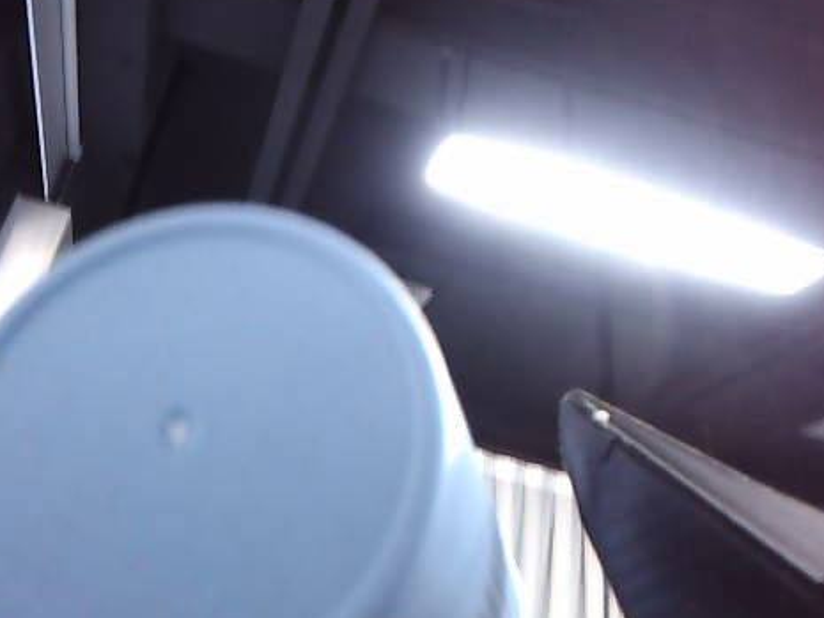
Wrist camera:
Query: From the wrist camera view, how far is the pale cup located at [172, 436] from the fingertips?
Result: The fingertips are 0.058 meters from the pale cup located at [172, 436].
